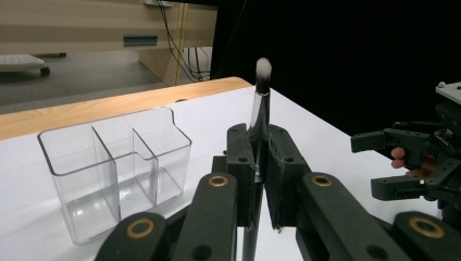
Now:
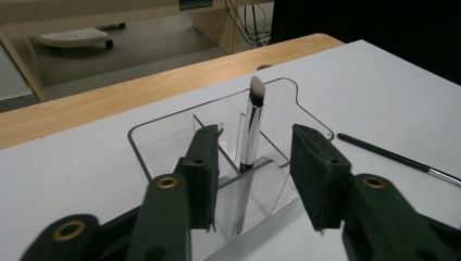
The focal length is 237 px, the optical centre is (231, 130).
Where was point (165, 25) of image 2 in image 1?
[110, 58]
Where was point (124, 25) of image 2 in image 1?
[65, 55]
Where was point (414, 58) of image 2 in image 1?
[321, 100]
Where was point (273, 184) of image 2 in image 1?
[145, 173]
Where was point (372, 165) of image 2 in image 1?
hidden
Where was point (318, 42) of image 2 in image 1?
[231, 84]
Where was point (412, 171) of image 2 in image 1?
hidden
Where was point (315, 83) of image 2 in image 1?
[218, 114]
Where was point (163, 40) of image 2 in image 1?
[106, 72]
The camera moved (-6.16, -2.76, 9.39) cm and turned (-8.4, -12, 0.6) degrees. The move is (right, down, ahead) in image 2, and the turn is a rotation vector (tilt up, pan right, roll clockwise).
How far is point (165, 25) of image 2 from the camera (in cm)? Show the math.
Same point in image 1: (110, 58)
Lens distortion: small
Without the rotation = (110, 58) rotated by (8.4, 12, -0.6) degrees = (162, 27)
Shift in x = 162 - 165 = -3 px, too small to triangulate
Depth by eye: about 198.5 cm
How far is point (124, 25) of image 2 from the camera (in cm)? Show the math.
Same point in image 1: (65, 55)
Lens distortion: small
Without the rotation = (65, 55) rotated by (8.4, 12, -0.6) degrees = (123, 27)
Shift in y = 27 - 25 = 2 px, too small to triangulate
Depth by eye: about 189.4 cm
